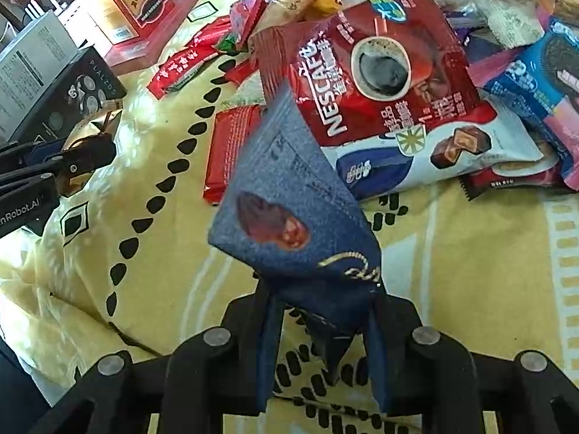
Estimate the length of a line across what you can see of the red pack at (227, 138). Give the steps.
Physical size ≈ 5.5 cm
Edges: (203, 188), (243, 106)
Size in the image = √((243 − 203)² + (188 − 106)²) = 91 px
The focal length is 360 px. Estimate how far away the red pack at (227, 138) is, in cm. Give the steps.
Distance from the camera = focal length × physical size ÷ size in the image = 360 × 5.5 ÷ 91 = 21.8 cm
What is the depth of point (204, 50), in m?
0.304
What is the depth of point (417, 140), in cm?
15.4
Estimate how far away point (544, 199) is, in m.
0.139
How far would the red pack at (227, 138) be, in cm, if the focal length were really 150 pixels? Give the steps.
Distance from the camera = focal length × physical size ÷ size in the image = 150 × 5.5 ÷ 91 = 9.1 cm
